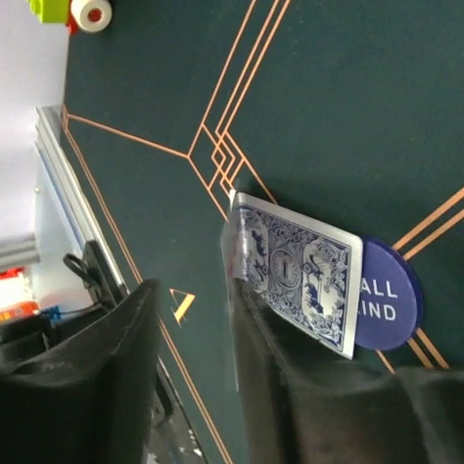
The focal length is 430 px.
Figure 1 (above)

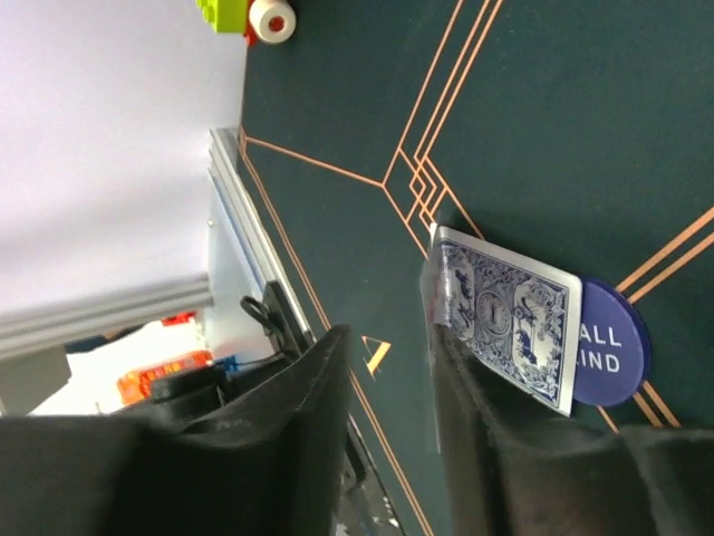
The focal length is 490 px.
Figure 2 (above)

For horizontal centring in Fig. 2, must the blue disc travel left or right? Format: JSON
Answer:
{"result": "left"}
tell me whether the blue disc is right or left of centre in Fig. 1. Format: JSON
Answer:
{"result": "right"}
